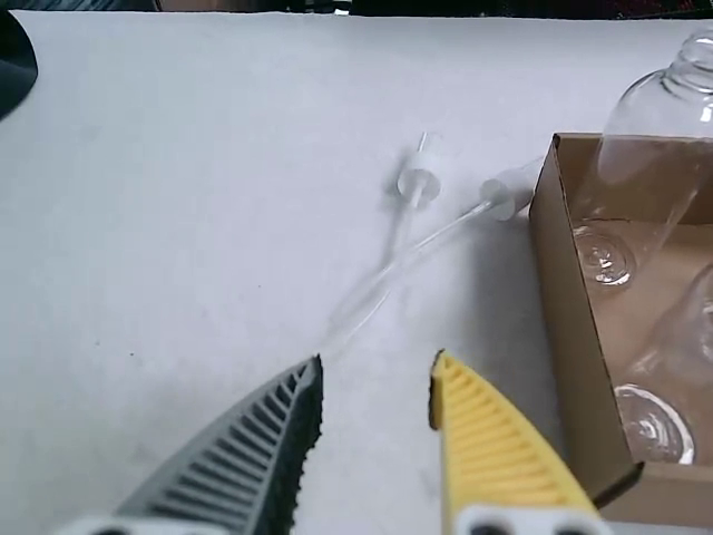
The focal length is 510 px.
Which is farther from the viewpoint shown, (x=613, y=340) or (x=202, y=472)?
(x=613, y=340)

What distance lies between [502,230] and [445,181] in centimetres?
4.0

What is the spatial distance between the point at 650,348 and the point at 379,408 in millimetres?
110

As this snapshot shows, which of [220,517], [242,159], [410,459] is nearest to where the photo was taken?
[220,517]

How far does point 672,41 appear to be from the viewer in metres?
0.324

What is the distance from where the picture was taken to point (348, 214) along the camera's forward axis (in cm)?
24.3

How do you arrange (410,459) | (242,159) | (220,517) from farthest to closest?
(242,159), (410,459), (220,517)

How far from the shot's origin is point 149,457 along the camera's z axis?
17.9 cm

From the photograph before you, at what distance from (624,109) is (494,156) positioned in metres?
0.095

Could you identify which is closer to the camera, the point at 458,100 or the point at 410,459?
the point at 410,459

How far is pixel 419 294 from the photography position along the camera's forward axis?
0.216m

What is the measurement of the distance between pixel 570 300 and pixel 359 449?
0.301 ft

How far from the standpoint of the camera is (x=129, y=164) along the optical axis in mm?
262

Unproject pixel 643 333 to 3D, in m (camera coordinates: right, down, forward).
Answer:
(0.119, 0.028, 0.204)

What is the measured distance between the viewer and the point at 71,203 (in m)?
0.246

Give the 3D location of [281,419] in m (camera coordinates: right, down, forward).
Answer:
(-0.014, 0.033, 0.107)

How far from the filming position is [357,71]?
30.7 centimetres

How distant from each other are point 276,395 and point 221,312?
4.12 inches

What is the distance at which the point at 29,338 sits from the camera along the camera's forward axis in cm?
20.5

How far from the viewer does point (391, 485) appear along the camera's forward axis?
0.573ft

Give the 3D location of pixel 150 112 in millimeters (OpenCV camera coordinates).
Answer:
(-109, -85, 285)

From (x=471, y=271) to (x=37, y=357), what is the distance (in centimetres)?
18.1

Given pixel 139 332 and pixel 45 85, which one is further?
pixel 45 85
